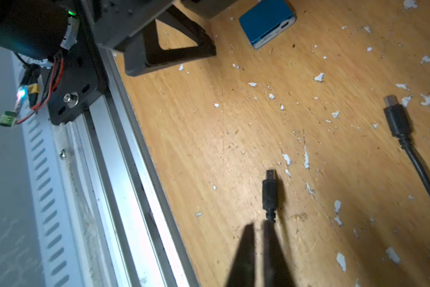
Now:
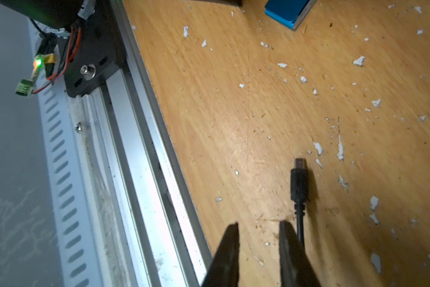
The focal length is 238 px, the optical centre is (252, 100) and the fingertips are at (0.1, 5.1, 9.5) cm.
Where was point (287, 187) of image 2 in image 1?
[260, 198]
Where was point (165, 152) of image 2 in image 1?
[147, 172]
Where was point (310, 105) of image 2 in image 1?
[278, 120]
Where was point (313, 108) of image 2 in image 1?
[281, 122]
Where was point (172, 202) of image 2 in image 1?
[154, 220]
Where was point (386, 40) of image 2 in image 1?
[341, 58]
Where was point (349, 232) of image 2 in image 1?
[316, 235]
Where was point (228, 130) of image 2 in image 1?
[205, 147]
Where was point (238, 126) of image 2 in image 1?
[214, 143]
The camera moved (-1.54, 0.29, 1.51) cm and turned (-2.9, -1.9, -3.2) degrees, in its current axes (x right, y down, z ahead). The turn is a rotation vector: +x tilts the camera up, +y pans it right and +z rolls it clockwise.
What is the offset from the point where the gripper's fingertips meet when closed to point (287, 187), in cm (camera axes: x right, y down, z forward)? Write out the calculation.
In image 1: (260, 198)
Lens distortion: small
Corrected for the turn = (260, 198) rotated by (2.9, 1.9, 3.2) degrees = (263, 185)
Shift in x = 263 - 287 = -24 px
Pixels from centre = 263 - 252 = 11 px
Depth = (focal length × move right - pixels from centre × move ahead) / shift = (238 × (-1.54) - 11 × 1.51) / (-24) = (-366.52 - 16.61) / (-24) = -383.13 / (-24) = 16.0 cm
Right of the camera ≈ 2.4 cm
Down from the camera ≈ 5.5 cm
Offset = (right, down, depth) - fingertips = (2.4, 5.5, 16.0) - (0.1, 5.1, 9.5) = (2.3, 0.4, 6.5) cm
Between the fingers? no
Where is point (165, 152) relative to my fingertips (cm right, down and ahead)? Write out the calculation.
In image 1: (147, 172)
Lens distortion: small
Corrected for the turn = (147, 172) rotated by (2.9, 1.9, 3.2) degrees = (154, 153)
Shift in x = 154 - 165 = -11 px
Pixels from centre = 154 - 252 = -98 px
Depth = (focal length × move right - pixels from centre × move ahead) / shift = (238 × (-1.54) - (-98) × 1.51) / (-11) = (-366.52 - (-147.98)) / (-11) = -218.54 / (-11) = 19.9 cm
Right of the camera ≈ -7.3 cm
Down from the camera ≈ 4.0 cm
Offset = (right, down, depth) - fingertips = (-7.3, 4.0, 19.9) - (0.1, 5.1, 9.5) = (-7.4, -1.1, 10.4) cm
Between the fingers? no
